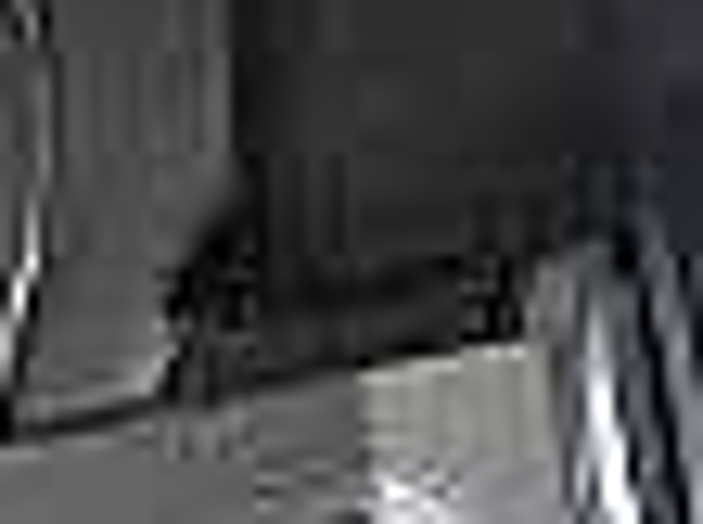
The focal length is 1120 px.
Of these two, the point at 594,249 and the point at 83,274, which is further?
the point at 83,274

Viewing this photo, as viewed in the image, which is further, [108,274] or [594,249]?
[108,274]

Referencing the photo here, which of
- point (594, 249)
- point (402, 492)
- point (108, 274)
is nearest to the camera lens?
point (402, 492)

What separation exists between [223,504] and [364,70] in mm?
326

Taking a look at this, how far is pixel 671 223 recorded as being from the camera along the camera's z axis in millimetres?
408

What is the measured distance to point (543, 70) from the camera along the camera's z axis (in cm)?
47.6

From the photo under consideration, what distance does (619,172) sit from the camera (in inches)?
17.63

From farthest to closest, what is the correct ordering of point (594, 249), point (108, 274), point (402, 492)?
point (108, 274), point (594, 249), point (402, 492)

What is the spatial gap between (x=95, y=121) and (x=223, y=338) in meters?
0.187

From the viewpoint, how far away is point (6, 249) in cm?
58.1

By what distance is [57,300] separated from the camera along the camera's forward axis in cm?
56.0

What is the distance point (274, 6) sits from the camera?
1.807 ft

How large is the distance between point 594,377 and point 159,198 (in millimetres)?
260

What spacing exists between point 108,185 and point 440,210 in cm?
16.4

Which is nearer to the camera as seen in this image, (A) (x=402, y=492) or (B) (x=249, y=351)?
(A) (x=402, y=492)

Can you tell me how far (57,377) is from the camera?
0.553 m

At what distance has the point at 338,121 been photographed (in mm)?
527

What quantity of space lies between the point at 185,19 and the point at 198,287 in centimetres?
12.9

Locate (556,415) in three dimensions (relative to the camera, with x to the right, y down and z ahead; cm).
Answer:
(6.0, 4.5, 32.9)

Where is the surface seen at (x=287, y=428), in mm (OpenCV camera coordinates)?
(-12, 35, 251)

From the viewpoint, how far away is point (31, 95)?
22.96 inches

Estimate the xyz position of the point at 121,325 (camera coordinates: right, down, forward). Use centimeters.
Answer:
(-9.9, 2.7, 53.6)

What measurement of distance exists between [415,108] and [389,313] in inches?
5.94
